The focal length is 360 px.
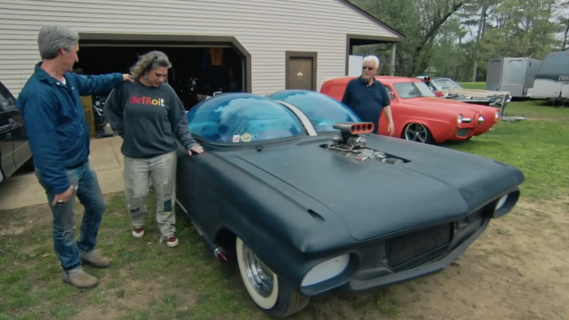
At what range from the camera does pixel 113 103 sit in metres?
3.09

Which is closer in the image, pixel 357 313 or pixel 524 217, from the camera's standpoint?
pixel 357 313

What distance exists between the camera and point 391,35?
14023 millimetres

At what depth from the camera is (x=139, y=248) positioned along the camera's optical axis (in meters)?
3.29

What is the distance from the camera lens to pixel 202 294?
2.60 metres

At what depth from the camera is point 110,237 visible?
11.5 ft

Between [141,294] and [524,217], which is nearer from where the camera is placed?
[141,294]

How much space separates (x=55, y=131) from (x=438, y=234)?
246 centimetres

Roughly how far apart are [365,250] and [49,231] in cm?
333

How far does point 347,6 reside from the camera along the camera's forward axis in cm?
1286

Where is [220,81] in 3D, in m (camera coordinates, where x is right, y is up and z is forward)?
(-2.48, 3.05, 13.98)

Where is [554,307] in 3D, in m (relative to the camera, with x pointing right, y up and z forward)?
(1.80, -0.99, 2.40)

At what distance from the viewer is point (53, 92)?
2232 millimetres

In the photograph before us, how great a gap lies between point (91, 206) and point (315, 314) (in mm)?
1845

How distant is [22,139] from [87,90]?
2.93 meters

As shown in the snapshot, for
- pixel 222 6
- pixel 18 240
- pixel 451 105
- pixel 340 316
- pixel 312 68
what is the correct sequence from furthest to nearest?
pixel 312 68, pixel 222 6, pixel 451 105, pixel 18 240, pixel 340 316

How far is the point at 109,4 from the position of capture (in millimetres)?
9031

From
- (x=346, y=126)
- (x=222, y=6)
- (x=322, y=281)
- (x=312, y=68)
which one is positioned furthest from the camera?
(x=312, y=68)

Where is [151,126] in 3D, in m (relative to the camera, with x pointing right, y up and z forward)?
(-1.12, 0.28, 3.02)

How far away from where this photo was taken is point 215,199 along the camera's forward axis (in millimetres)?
2529

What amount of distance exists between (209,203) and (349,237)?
1.25m

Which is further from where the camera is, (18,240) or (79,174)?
(18,240)

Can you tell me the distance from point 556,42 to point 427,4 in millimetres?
18463
